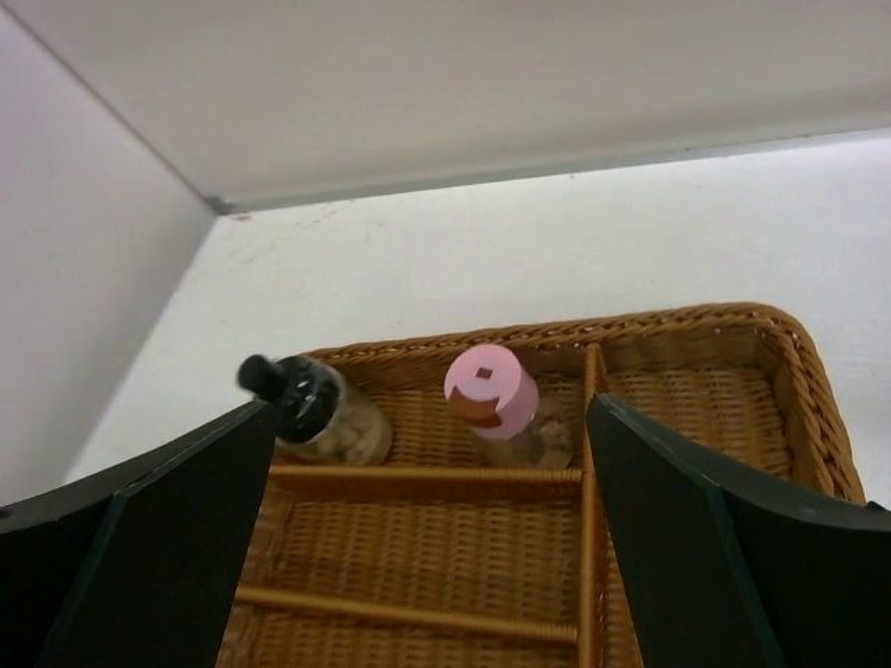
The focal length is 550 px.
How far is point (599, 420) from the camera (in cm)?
13.8
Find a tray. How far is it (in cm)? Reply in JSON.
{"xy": [425, 560], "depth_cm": 38.4}
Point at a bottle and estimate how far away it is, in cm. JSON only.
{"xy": [332, 425], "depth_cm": 37.5}
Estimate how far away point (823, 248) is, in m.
0.39
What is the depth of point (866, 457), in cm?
31.4
